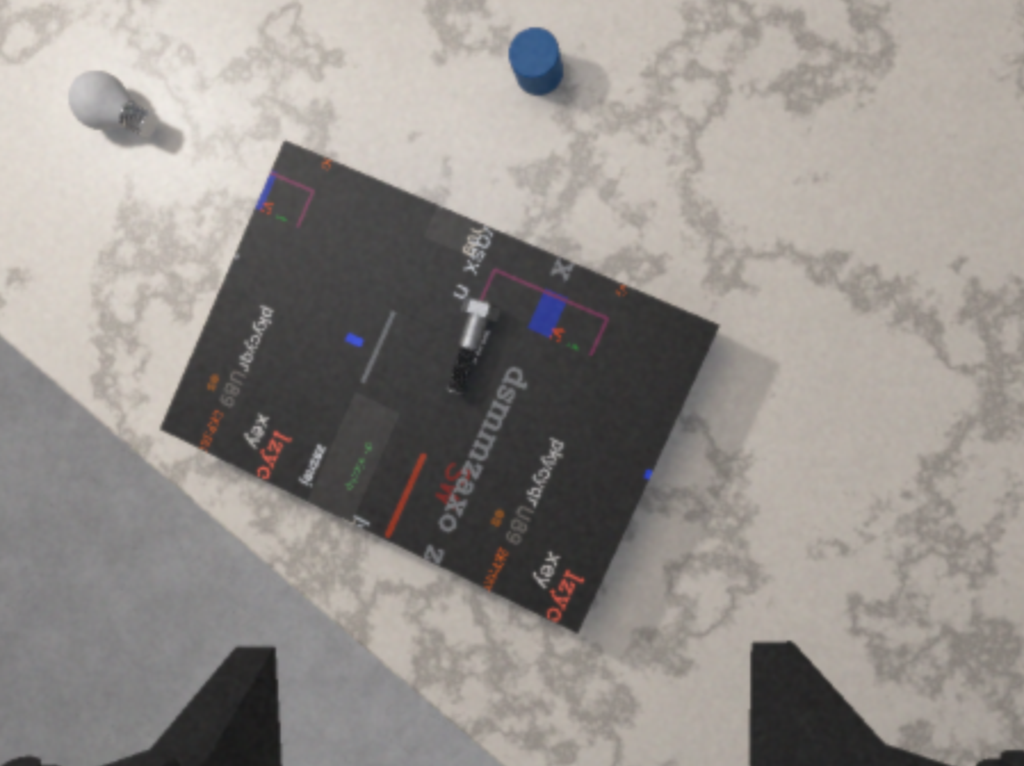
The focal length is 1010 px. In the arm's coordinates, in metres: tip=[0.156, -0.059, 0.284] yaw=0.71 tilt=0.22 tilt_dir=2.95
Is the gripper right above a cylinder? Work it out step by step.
Cylinder: pixel (537, 60)
Spot straight below the gripper: (599, 526)
Error right in the picture ≈ -0.026 m
Error up in the picture ≈ 0.219 m
Picture right, in the arm's axes = (cos(yaw), sin(yaw)) = (cos(0.71), sin(0.71)) = (0.758, 0.652)
Picture up, in the arm's axes = (-sin(yaw), cos(yaw)) = (-0.652, 0.758)
Move = error right · picture right + error up · picture up = -0.026 · (0.758, 0.652) + 0.219 · (-0.652, 0.758) = (-0.162, 0.149) m
New position = tip + move = (0.156, -0.059) + (-0.162, 0.149) = (-0.006, 0.090) m
Distance to move = √((-0.162)² + 0.149²) = 0.220 m
Lined up (within 0.02 m)? 0.220 ≥ 0.02, so no
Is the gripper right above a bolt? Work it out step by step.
Bolt: pixel (470, 340)
Spot straight below the gripper: (599, 526)
Error right in the picture ≈ -0.057 m
Error up in the picture ≈ 0.086 m
Picture right, in the arm's axes = (cos(yaw), sin(yaw)) = (cos(0.71), sin(0.71)) = (0.758, 0.652)
Picture up, in the arm's axes = (-sin(yaw), cos(yaw)) = (-0.652, 0.758)
Move = error right · picture right + error up · picture up = -0.057 · (0.758, 0.652) + 0.086 · (-0.652, 0.758) = (-0.099, 0.028) m
New position = tip + move = (0.156, -0.059) + (-0.099, 0.028) = (0.057, -0.031) m
Distance to move = √((-0.099)² + 0.028²) = 0.103 m
Lined up (within 0.02 m)? 0.103 ≥ 0.02, so no
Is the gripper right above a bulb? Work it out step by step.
Bulb: pixel (108, 106)
Spot straight below the gripper: (599, 526)
Error right in the picture ≈ -0.246 m
Error up in the picture ≈ 0.213 m
Picture right, in the arm's axes = (cos(yaw), sin(yaw)) = (cos(0.71), sin(0.71)) = (0.758, 0.652)
Picture up, in the arm's axes = (-sin(yaw), cos(yaw)) = (-0.652, 0.758)
Move = error right · picture right + error up · picture up = -0.246 · (0.758, 0.652) + 0.213 · (-0.652, 0.758) = (-0.325, 0.001) m
New position = tip + move = (0.156, -0.059) + (-0.325, 0.001) = (-0.169, -0.058) m
Distance to move = √((-0.325)² + 0.001²) = 0.325 m
Lined up (within 0.02 m)? 0.325 ≥ 0.02, so no
